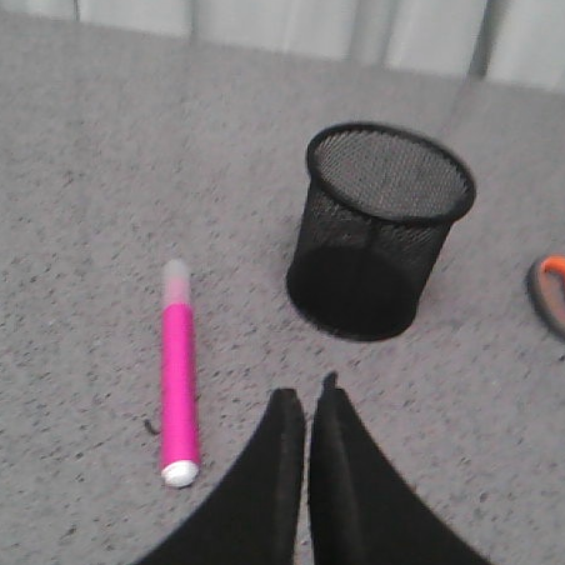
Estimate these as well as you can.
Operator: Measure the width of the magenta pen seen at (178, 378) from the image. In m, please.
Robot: I'd put it at 0.016 metres.
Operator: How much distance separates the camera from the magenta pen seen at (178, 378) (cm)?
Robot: 29.6 centimetres from the camera.
